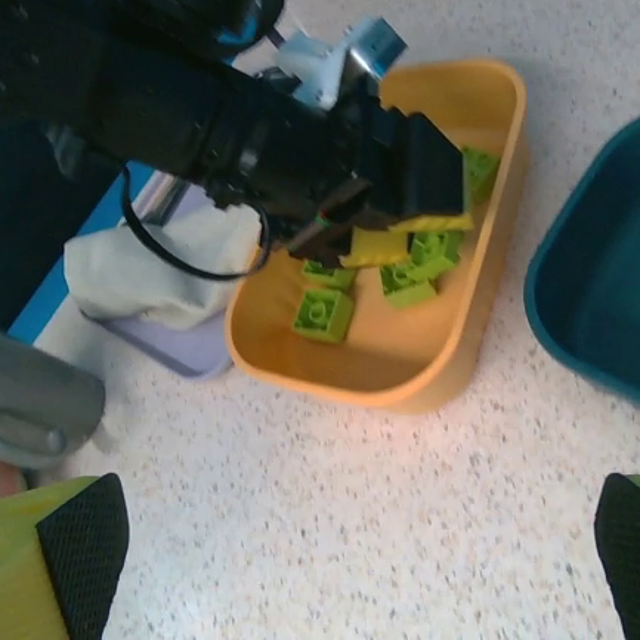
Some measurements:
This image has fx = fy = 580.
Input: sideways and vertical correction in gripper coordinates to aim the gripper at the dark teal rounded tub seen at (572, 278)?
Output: 12.2 centimetres to the right / 6.6 centimetres down.
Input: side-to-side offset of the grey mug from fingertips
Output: 25.3 centimetres to the left.
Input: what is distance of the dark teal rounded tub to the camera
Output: Roughly 32.7 centimetres.
